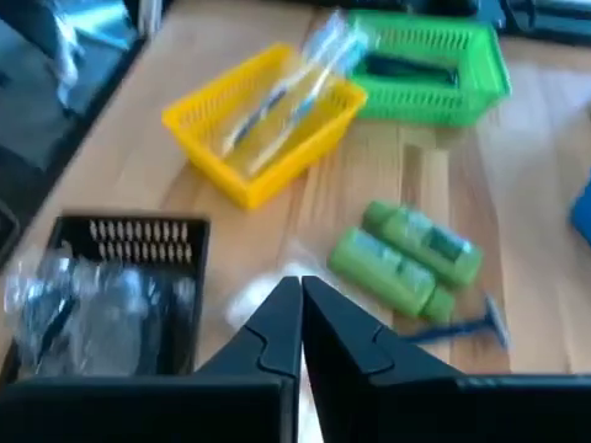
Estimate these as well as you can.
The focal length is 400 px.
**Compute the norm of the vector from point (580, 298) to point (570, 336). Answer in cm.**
That's roughly 3.7 cm.

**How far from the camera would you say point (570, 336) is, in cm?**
Its depth is about 31.6 cm.

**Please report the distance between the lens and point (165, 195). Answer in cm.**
Roughly 35.6 cm from the viewpoint.

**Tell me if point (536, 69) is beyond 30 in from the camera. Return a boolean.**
False

